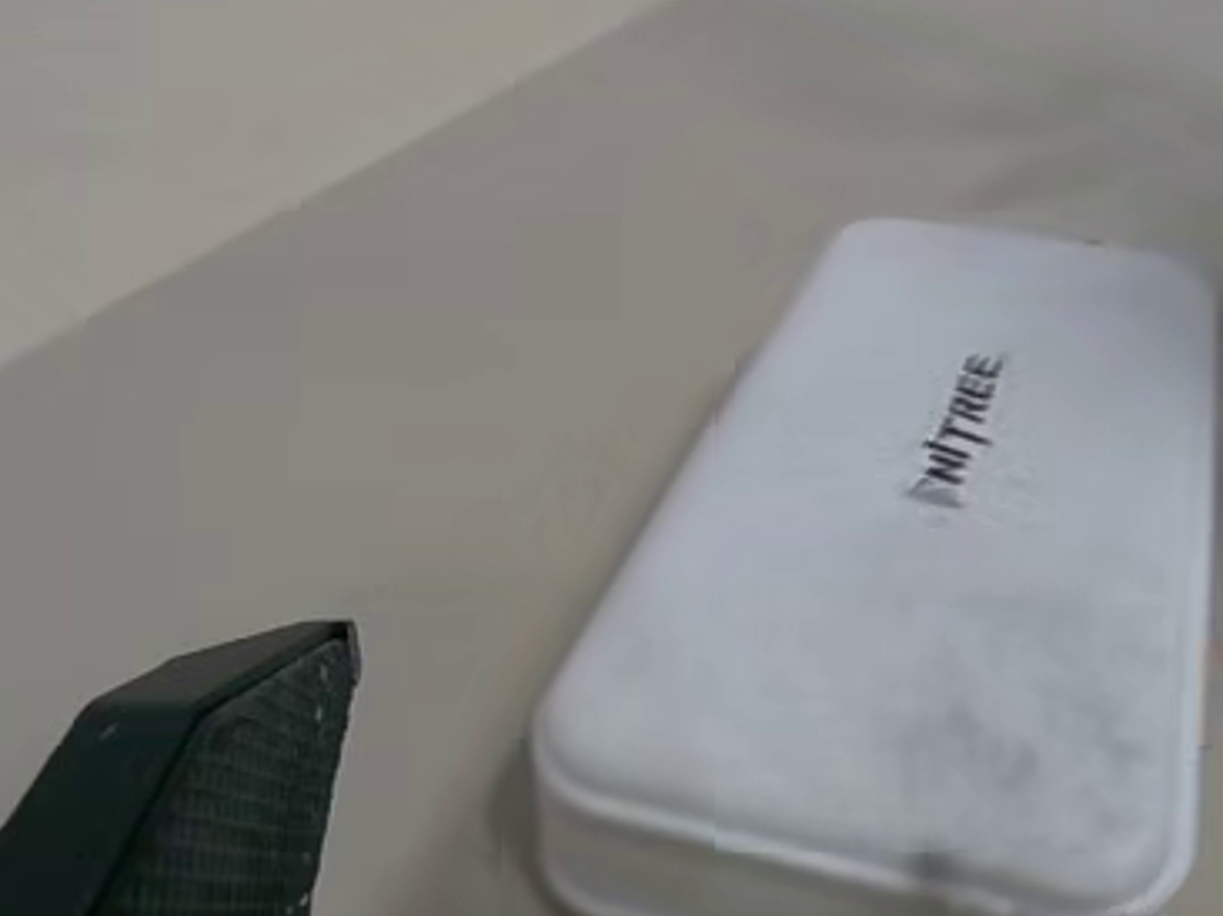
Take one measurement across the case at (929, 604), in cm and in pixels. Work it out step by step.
Actual size ≈ 8.2 cm
Endpoints: (646, 528), (1201, 678)
Size in the image = √((1201 - 646)² + (678 - 528)²) = 575 px
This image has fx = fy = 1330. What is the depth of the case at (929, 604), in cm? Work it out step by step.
Depth = focal length × actual size / size in the image = 1330 × 8.2 / 575 = 19.0 cm
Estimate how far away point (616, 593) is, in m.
0.190
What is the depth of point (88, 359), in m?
0.317
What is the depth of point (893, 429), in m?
0.224
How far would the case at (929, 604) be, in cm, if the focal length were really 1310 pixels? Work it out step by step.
Depth = focal length × actual size / size in the image = 1310 × 8.2 / 575 = 18.7 cm
